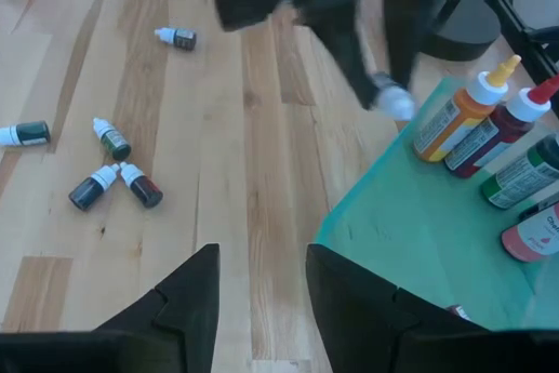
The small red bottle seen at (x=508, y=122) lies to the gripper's right.
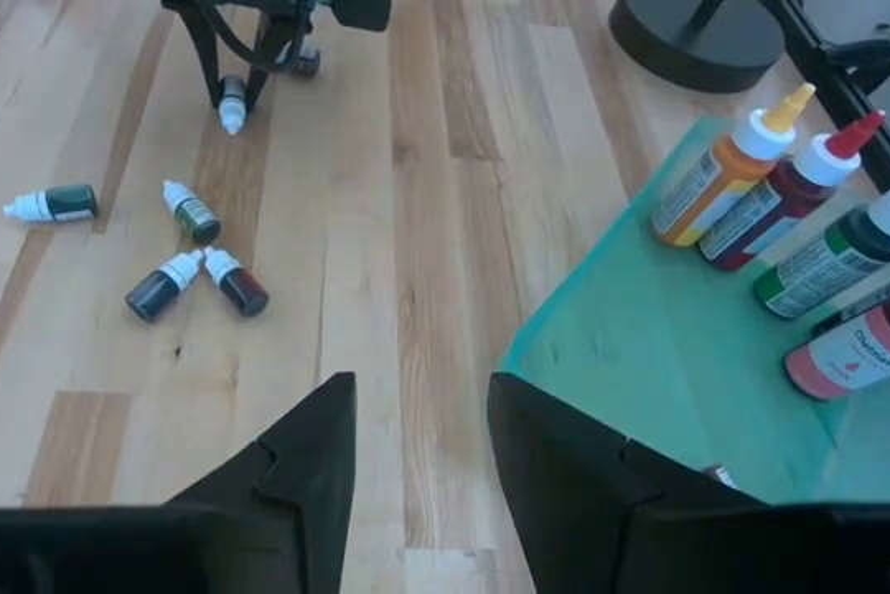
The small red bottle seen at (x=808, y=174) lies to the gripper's right.
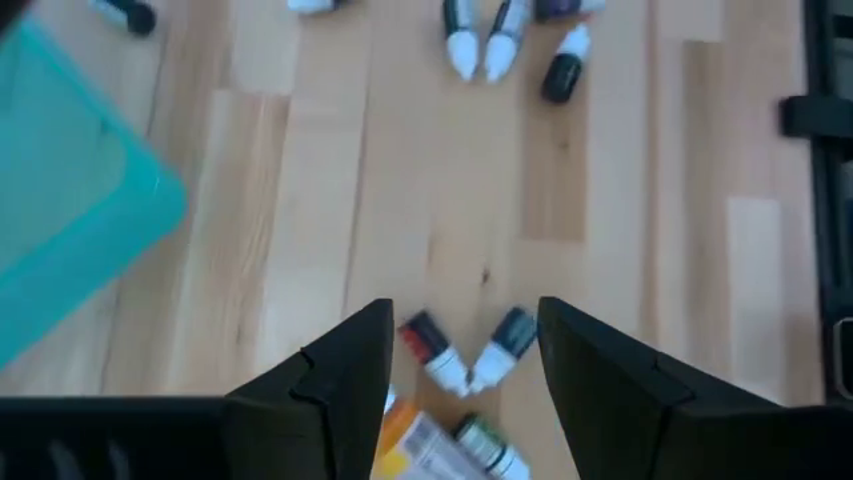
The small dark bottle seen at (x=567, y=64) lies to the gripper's right.
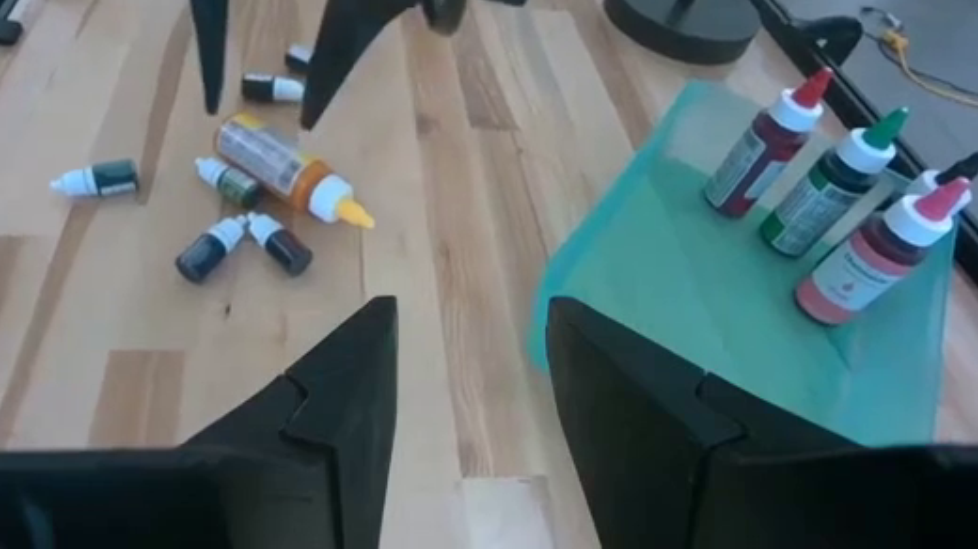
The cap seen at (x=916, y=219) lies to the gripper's right.
